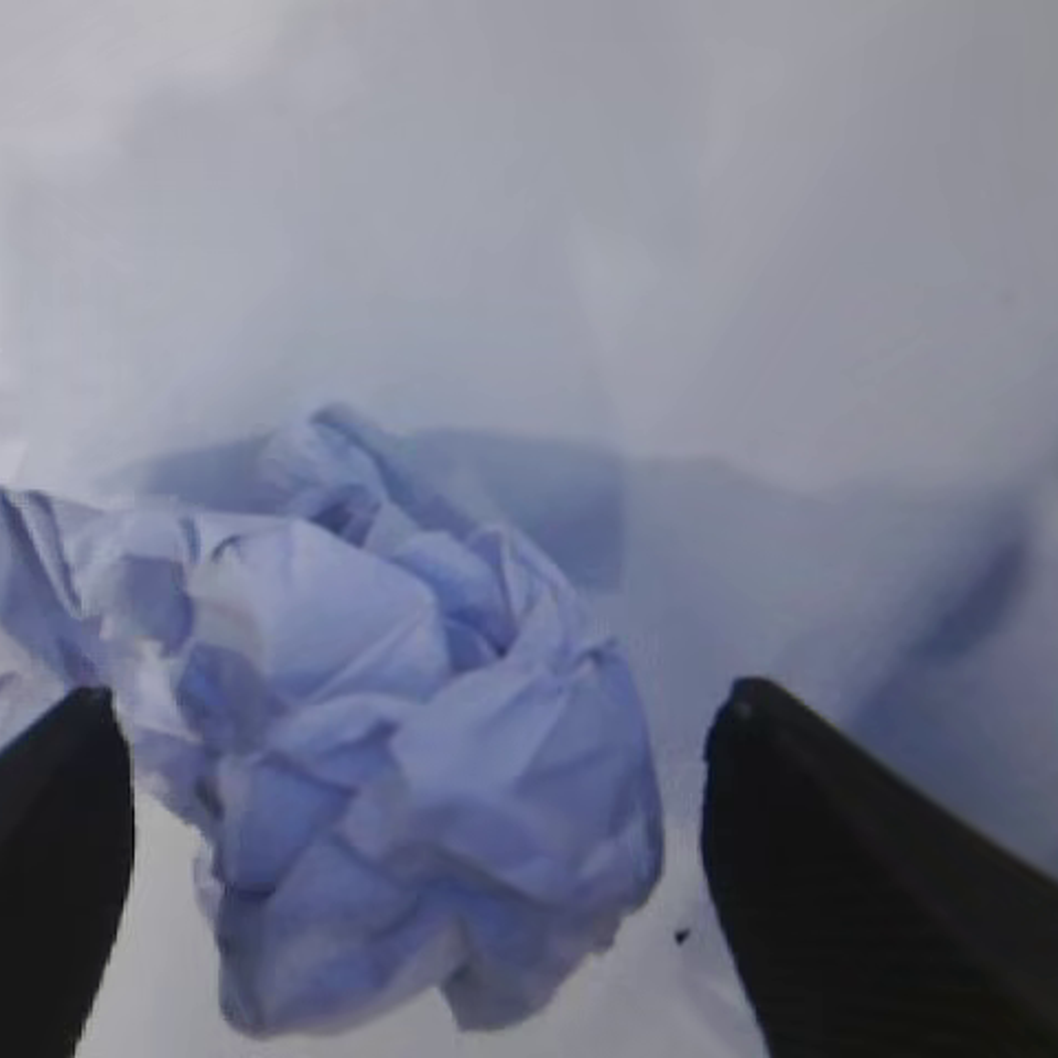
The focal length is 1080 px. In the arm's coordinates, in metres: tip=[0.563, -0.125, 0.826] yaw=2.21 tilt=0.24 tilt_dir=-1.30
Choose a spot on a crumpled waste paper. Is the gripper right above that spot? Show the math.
Crumpled waste paper: at (375, 728)
Where the gripper would land: (410, 713)
Gap right in the picture ~ 0.001 m
Gap up in the picture ~ 0.012 m
Picture right, in the arm's axes = (cos(yaw), sin(yaw)) = (cos(2.21), sin(2.21)) = (-0.597, 0.803)
Picture up, in the arm's axes = (-sin(yaw), cos(yaw)) = (-0.803, -0.597)
Move = gap right * picture right + gap up * picture up = 0.001 * (-0.597, 0.803) + 0.012 * (-0.803, -0.597) = (-0.010, -0.006) m
Target = tip + move = (0.563, -0.125) + (-0.010, -0.006) = (0.553, -0.131) m
Distance to move = sqrt((-0.010)**2 + (-0.006)**2) = 0.012 m
Lined up (within 0.02 m)? 0.012 < 0.02, so yes
